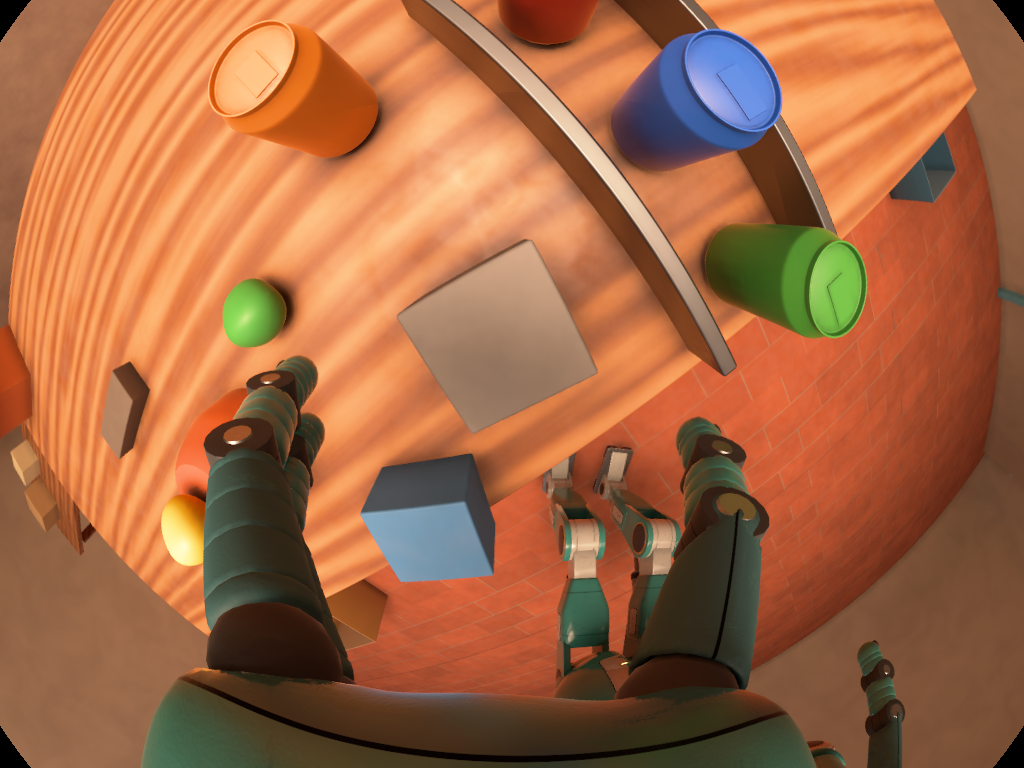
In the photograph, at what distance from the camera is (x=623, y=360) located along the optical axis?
25.7 cm

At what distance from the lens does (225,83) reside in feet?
0.30

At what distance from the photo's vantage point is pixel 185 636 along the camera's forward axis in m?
1.45

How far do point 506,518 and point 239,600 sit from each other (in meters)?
1.40

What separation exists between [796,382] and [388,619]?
7.363 ft

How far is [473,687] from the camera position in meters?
2.04

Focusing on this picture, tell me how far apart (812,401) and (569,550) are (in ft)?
3.96

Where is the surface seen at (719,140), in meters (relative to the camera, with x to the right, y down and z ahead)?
(0.088, -0.103, 0.116)

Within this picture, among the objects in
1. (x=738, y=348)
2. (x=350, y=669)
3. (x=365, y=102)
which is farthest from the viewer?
(x=738, y=348)

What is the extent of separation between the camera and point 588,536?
0.79 metres

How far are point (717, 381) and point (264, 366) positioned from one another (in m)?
1.26

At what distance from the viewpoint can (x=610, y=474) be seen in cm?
121.1

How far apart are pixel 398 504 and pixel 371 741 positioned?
235 millimetres

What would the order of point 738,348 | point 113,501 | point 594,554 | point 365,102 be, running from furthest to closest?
point 738,348, point 594,554, point 113,501, point 365,102

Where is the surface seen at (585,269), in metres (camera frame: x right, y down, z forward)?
(0.048, -0.075, 0.233)

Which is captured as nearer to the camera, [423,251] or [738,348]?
[423,251]

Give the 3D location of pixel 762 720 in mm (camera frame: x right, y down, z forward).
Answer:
(29, 38, 23)

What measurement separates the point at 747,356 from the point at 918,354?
131.2 cm

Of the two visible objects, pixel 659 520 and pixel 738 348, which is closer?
pixel 659 520

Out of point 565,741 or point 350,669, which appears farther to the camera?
point 350,669

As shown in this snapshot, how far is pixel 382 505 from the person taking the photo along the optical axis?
0.790ft

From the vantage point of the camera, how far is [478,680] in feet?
6.50

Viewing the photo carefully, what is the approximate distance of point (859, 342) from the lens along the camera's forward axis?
1073mm
